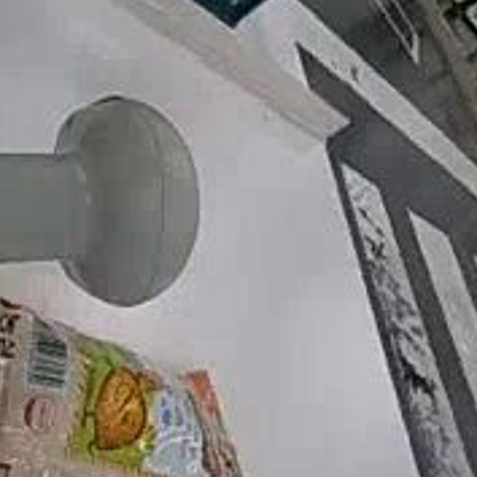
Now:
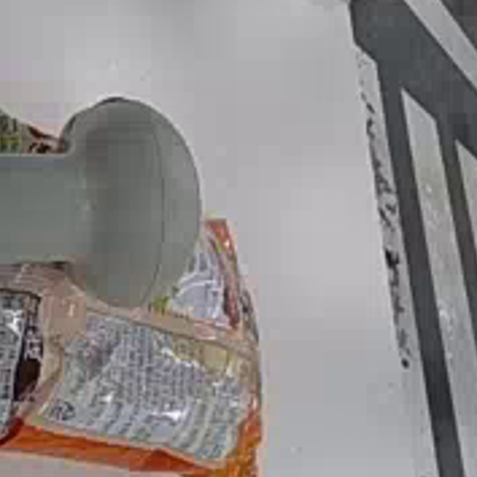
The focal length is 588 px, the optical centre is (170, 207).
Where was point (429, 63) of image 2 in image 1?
[432, 183]
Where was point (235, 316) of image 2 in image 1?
[217, 472]
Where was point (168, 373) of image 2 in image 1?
out of view
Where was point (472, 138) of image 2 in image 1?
out of view
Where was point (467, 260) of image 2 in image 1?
out of view
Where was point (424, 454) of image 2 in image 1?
out of view
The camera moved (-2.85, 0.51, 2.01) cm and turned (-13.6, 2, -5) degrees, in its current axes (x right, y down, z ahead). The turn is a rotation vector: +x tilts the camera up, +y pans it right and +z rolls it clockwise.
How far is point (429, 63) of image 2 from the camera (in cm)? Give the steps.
Match in image 1: (432, 183)
Lens distortion: small
With the camera's turn undone = (432, 183) rotated by (13.6, -2, 5) degrees = (423, 64)
Disparity in x = 423 − 429 = -6 px, too small to triangulate
Depth by eye ≈ 400.3 cm
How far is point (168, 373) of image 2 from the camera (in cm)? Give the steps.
Match in image 1: out of view, so can't triangulate
Depth by eye ≈ 26.7 cm
